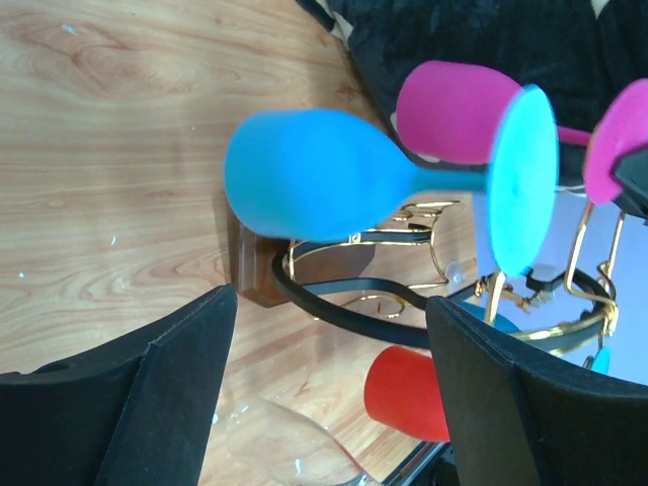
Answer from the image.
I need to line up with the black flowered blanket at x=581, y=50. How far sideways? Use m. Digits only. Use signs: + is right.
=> 0.244
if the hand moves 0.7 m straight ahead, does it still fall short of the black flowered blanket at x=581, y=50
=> No
